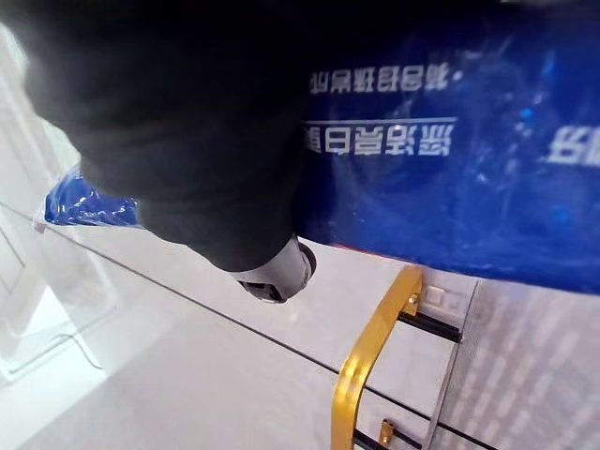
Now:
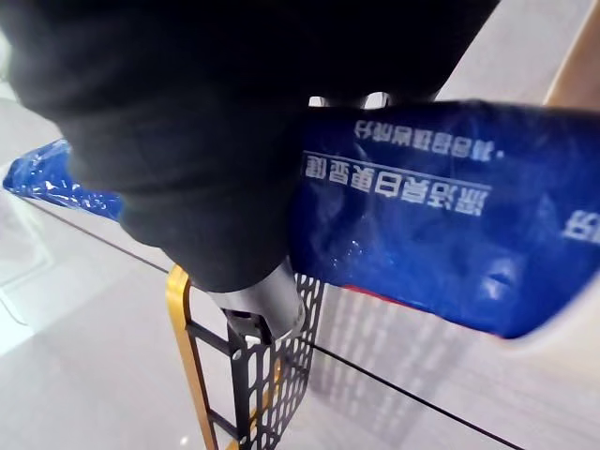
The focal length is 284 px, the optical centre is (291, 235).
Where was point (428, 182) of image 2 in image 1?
moved
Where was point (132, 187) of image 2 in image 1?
on the gripper
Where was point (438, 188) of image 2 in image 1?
moved
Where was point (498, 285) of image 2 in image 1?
moved
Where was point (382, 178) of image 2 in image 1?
moved
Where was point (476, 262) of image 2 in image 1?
moved
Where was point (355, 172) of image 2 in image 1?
moved
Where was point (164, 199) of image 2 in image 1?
on the gripper
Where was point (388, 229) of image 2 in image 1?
moved
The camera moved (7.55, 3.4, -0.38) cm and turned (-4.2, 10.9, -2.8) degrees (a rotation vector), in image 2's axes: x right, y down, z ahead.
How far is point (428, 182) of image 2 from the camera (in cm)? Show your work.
Match in image 1: it moved, so can't triangulate
Depth ≈ 6.2 cm
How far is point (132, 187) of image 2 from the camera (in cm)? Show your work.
Match in image 1: it moves with the camera, so can't triangulate
Depth ≈ 5.6 cm
